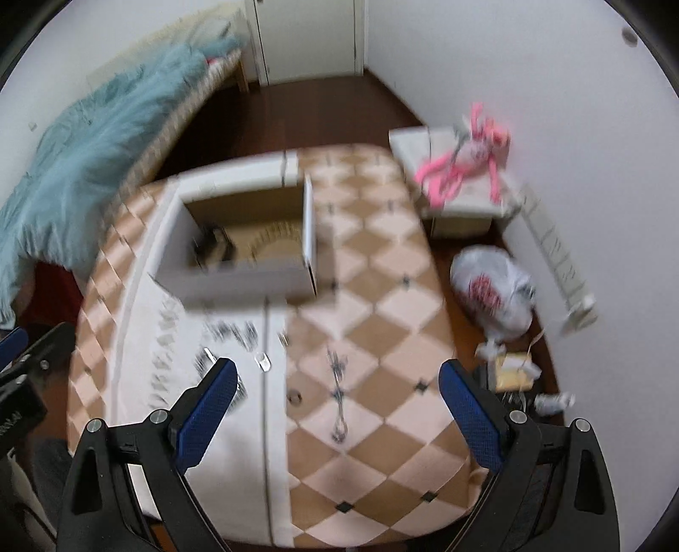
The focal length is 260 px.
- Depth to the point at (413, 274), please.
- About 303 mm.
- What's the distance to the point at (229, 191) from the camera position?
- About 289 mm.
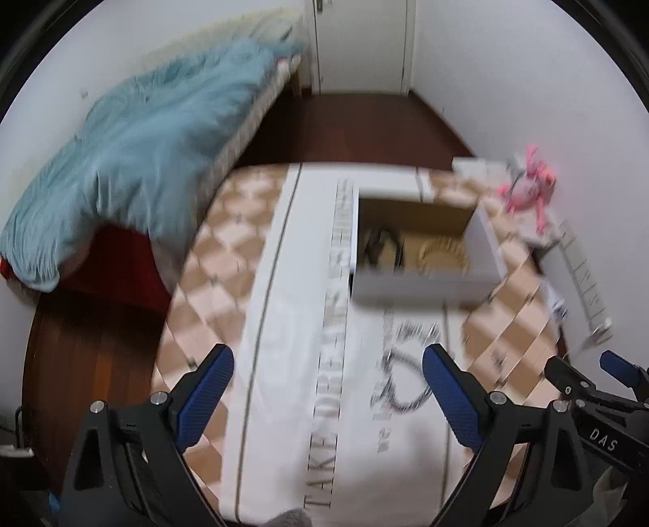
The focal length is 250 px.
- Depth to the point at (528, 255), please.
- About 325 mm.
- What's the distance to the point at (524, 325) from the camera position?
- About 264 mm.
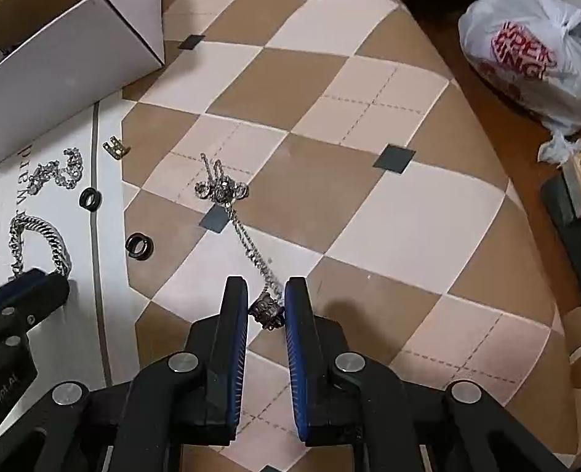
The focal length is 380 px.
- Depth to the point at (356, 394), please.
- About 73 mm.
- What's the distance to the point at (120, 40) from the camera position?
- About 178 mm.
